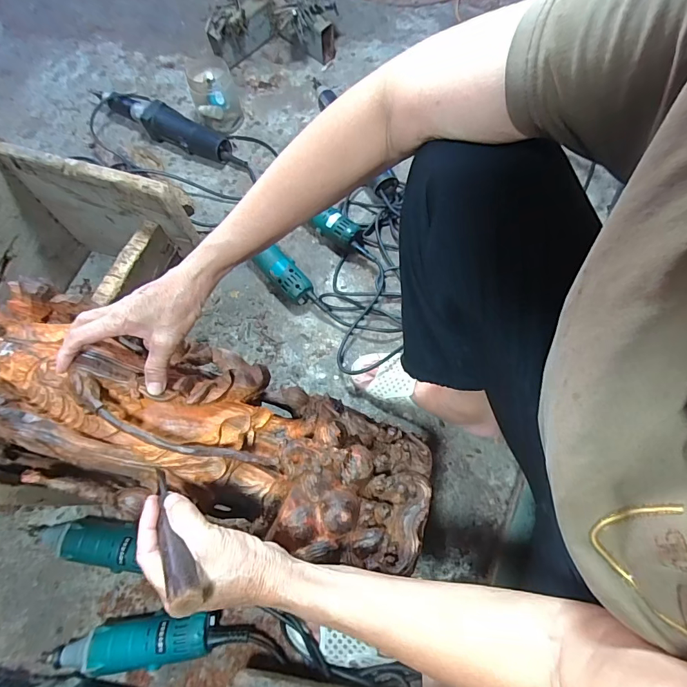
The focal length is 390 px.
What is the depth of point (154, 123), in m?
0.86
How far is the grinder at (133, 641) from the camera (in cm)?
49.7
